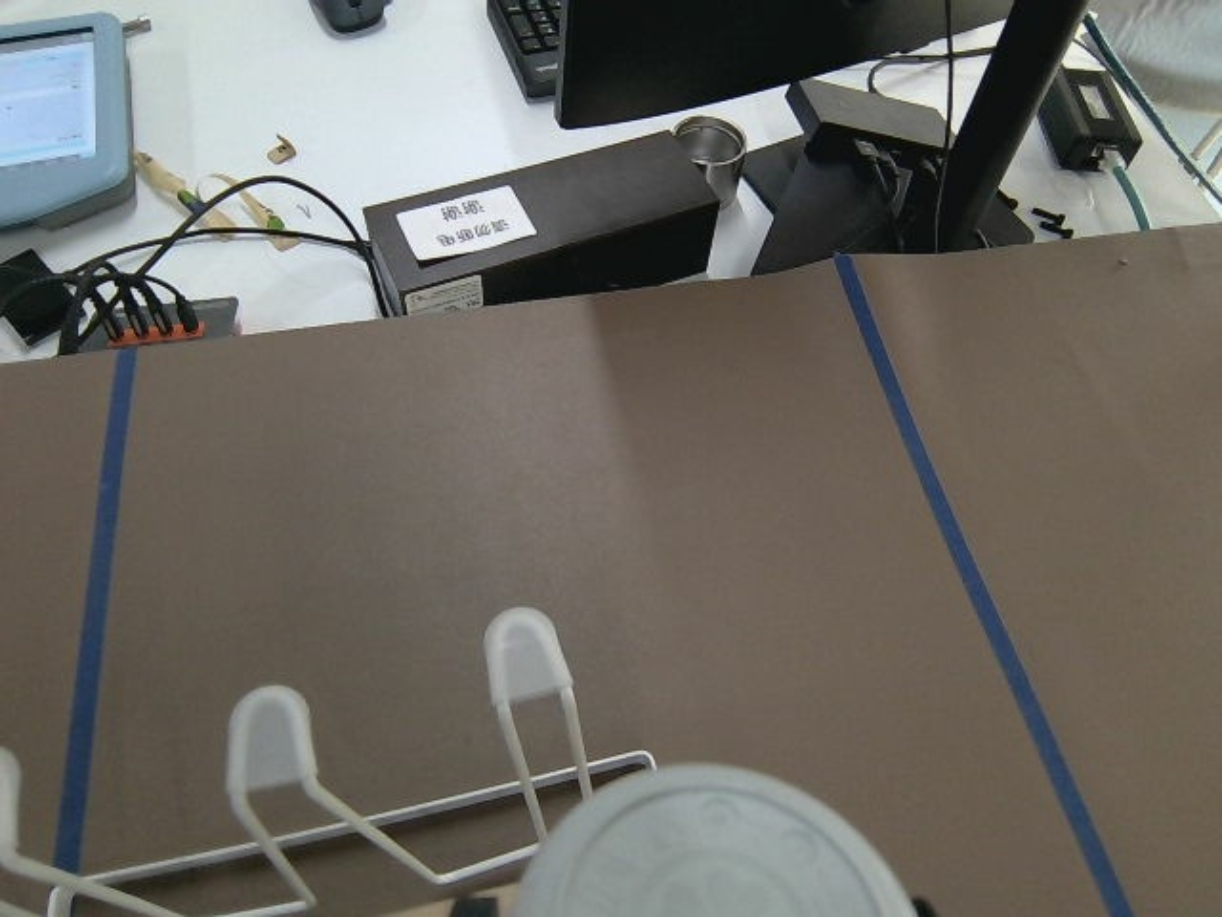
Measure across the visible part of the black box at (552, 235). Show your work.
True size ≈ 22.7 cm
Endpoints: (384, 278), (714, 194)
Apparent size = √((714 - 384)² + (278 - 194)²) = 341 px
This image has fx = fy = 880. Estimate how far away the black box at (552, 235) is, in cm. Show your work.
Depth = focal length · true size / apparent size = 880 · 22.7 / 341 = 58.6 cm
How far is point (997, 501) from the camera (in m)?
0.45
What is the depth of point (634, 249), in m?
0.60
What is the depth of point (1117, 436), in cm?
47.1
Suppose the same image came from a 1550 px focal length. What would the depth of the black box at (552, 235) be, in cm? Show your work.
Depth = focal length · true size / apparent size = 1550 · 22.7 / 341 = 103.2 cm
